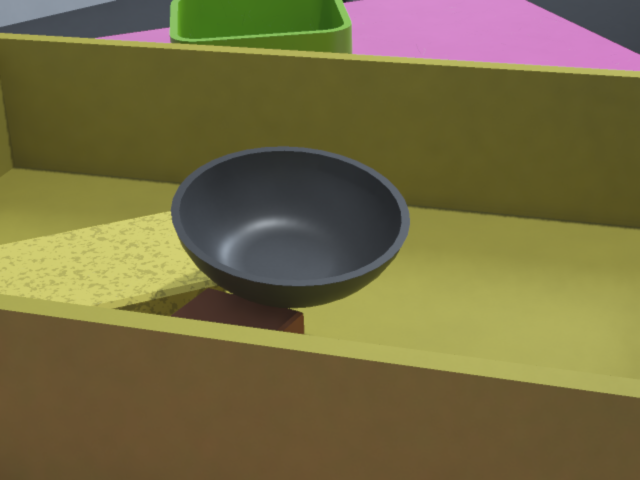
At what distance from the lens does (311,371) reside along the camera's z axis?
336 millimetres

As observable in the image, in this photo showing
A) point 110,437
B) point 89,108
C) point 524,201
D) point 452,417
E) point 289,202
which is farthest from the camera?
point 89,108

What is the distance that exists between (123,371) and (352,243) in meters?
0.12

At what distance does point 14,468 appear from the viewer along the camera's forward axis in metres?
0.39

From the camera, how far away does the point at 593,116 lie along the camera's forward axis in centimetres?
54.0

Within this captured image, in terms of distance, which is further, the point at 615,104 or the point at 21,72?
the point at 21,72

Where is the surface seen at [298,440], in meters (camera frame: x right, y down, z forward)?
(-0.006, 0.058, 0.348)

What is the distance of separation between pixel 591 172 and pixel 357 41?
12.83 inches

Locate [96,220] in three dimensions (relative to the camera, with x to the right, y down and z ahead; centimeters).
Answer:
(-10.9, -1.0, 58.7)

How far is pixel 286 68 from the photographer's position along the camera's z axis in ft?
1.90

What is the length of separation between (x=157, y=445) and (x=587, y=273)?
9.00 inches

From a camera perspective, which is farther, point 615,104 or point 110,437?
point 615,104

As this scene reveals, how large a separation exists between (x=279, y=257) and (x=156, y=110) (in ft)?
0.64

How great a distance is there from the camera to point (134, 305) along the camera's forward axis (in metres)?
0.45

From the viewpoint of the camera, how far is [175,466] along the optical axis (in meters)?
0.37

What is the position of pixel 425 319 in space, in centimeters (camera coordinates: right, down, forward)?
(4.3, 3.2, 48.8)

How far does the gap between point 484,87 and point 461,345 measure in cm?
13.9

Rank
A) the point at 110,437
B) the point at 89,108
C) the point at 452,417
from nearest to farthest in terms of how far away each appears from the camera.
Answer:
the point at 452,417 < the point at 110,437 < the point at 89,108

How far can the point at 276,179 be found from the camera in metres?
0.46

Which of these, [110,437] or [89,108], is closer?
[110,437]

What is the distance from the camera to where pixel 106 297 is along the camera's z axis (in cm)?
45.5

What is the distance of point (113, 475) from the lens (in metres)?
0.38

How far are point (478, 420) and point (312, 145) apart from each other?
286 millimetres
